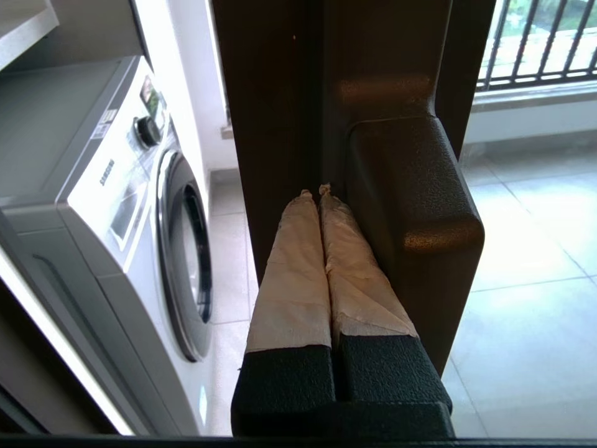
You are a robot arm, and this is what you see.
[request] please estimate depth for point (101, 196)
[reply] 22.8 in.
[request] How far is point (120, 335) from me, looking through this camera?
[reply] 25.9 in.
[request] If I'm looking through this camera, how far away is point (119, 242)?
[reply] 23.3 in.
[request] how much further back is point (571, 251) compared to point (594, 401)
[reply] 14.3 in.
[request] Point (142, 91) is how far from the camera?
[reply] 33.9 in.
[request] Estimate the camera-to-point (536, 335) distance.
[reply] 50.7 in.
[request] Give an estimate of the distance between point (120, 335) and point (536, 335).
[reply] 48.3 in.
